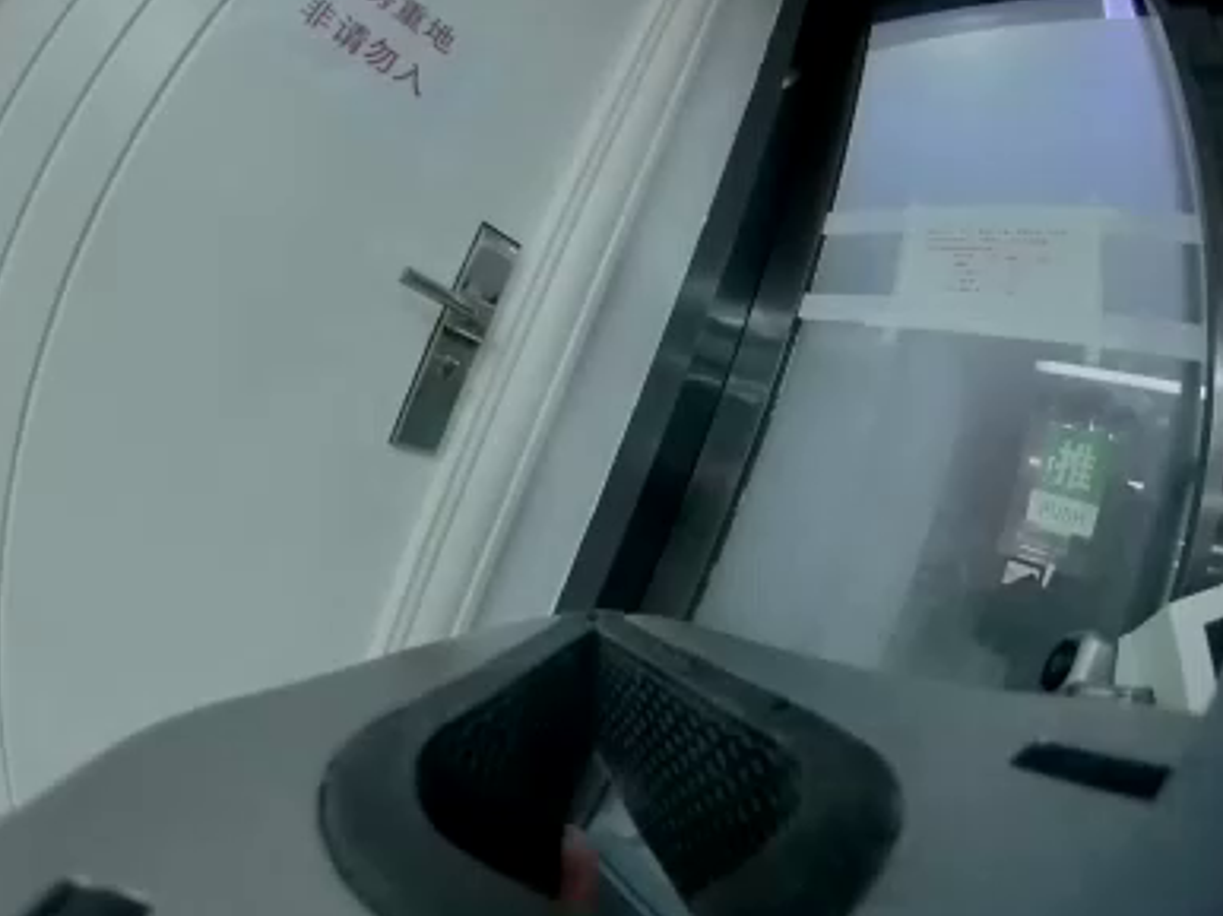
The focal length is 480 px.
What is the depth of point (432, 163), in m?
0.590
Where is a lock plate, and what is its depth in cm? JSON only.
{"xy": [454, 334], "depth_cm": 64.2}
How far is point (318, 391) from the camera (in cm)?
54.7
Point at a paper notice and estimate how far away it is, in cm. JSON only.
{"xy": [365, 30], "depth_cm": 49.8}
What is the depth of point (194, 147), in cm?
41.4
